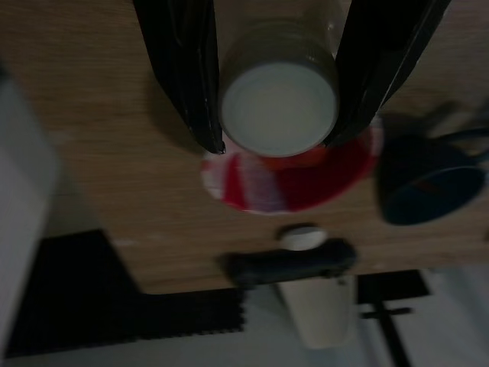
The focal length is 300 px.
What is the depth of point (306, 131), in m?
0.090
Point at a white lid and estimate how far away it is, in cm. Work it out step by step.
Position in the image: (279, 107)
Edges: (221, 109), (336, 109)
Size in the image = 336 - 221 = 115 px
True size ~ 3.2 cm
Depth = focal length * true size / size in the image = 300 * 3.2 / 115 = 8.3 cm
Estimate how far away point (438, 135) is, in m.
0.317
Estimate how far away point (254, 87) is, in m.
0.079
